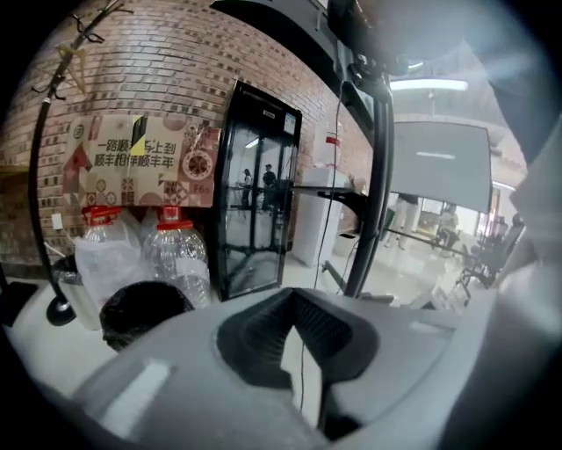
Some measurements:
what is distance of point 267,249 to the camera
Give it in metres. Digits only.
0.618

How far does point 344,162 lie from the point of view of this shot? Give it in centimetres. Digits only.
160.4

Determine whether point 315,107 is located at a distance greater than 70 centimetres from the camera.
Yes

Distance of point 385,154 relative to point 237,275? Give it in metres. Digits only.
0.708

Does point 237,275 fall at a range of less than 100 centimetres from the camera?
Yes

